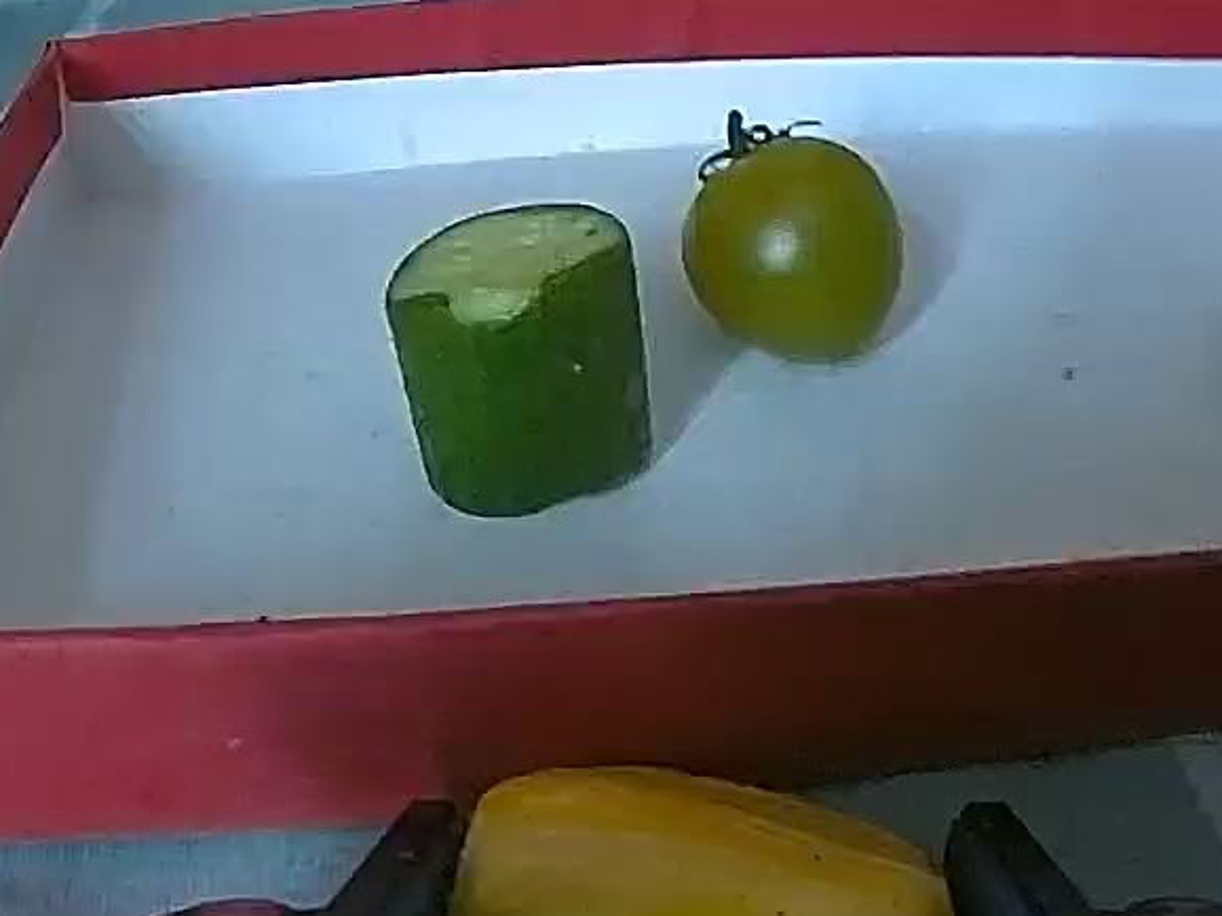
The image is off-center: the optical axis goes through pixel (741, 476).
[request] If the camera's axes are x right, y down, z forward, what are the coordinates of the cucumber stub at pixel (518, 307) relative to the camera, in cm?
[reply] (-2.4, -1.9, 19.8)
